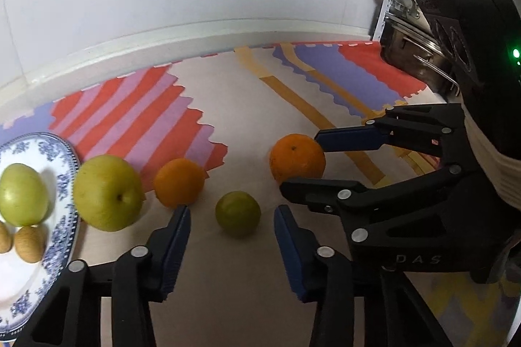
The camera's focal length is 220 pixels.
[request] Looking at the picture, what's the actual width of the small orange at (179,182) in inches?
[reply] Approximately 1.2 inches
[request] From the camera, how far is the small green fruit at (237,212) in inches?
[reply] Approximately 4.9 inches
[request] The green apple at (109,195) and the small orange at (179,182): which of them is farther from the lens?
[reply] The small orange
